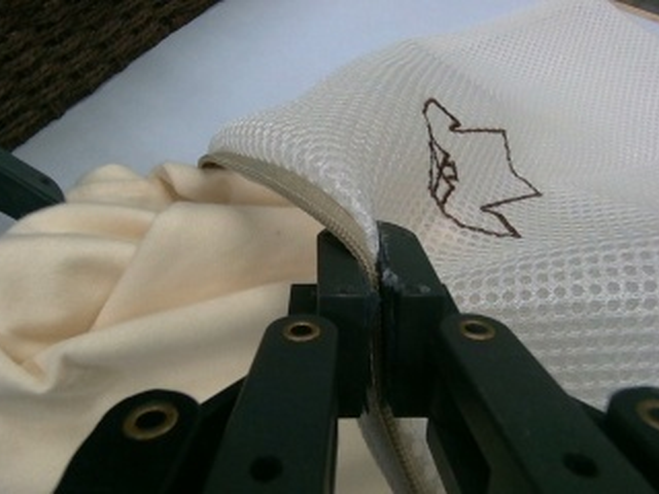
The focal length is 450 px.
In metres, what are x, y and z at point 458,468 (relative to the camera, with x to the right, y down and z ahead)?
(0.020, 0.034, 0.068)

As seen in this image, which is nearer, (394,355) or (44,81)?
(394,355)

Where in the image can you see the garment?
(108, 289)

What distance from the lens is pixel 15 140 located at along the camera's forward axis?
0.283 metres

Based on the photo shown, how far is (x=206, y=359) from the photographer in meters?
0.184

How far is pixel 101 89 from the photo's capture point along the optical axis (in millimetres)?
309

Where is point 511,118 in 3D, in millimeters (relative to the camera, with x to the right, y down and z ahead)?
(105, -74, 255)

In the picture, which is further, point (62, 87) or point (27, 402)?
point (62, 87)

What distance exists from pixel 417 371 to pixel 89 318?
153 mm

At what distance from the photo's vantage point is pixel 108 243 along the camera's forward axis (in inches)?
7.15

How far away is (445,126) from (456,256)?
0.254 ft

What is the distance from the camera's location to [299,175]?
0.361ft

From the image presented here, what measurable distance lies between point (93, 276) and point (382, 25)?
0.254 meters

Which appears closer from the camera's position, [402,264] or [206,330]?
[402,264]

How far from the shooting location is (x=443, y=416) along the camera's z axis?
0.074 metres

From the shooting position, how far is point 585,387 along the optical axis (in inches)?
5.45

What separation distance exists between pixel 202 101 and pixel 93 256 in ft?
0.504

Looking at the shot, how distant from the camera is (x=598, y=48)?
10.85 inches
